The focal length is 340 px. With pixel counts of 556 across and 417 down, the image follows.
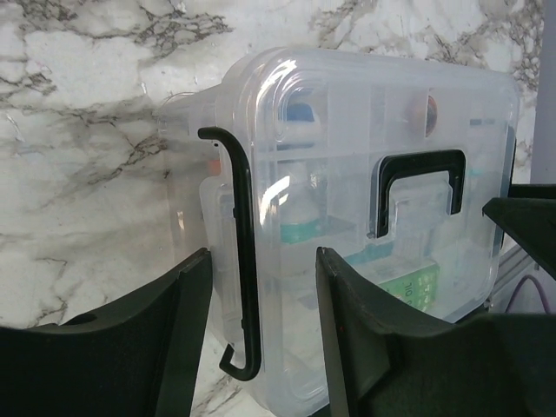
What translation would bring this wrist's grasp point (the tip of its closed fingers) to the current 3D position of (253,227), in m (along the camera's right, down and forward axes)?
(-0.004, -0.013, -0.018)

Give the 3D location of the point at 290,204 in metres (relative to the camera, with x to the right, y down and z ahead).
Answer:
(0.004, -0.003, 0.138)

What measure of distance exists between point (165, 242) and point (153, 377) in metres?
0.179

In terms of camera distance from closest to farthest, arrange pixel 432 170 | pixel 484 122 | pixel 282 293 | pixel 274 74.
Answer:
1. pixel 274 74
2. pixel 282 293
3. pixel 432 170
4. pixel 484 122

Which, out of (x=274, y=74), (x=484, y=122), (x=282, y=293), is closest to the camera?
(x=274, y=74)

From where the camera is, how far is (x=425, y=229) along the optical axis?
0.651ft

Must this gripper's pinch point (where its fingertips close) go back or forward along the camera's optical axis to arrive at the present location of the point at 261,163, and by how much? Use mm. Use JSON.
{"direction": "back", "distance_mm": 22}

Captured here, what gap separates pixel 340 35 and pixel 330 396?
291 mm

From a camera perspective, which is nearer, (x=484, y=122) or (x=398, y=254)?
(x=398, y=254)

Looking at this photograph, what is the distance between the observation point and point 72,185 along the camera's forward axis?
204 mm

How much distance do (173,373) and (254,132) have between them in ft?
0.268

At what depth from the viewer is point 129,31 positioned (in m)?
0.206

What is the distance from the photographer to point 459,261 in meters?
0.233

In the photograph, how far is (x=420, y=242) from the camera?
0.199m

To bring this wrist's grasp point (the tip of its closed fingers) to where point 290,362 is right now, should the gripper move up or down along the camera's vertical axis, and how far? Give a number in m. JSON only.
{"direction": "down", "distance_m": 0.050}

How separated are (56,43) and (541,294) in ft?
2.878

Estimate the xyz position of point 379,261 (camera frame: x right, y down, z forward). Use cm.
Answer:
(5.2, 2.6, 17.9)

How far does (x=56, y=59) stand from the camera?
0.188 meters

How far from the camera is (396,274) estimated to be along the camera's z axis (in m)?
0.193

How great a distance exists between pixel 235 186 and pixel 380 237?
0.278 feet

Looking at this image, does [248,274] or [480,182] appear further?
[480,182]

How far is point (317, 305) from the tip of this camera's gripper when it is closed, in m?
0.036

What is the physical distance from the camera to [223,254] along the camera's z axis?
15.0 centimetres

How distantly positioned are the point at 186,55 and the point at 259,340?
189mm

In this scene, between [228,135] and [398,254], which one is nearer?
[228,135]

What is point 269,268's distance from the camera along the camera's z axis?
13.9 cm

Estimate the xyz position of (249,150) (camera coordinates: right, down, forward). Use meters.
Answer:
(-0.012, -0.023, 0.125)
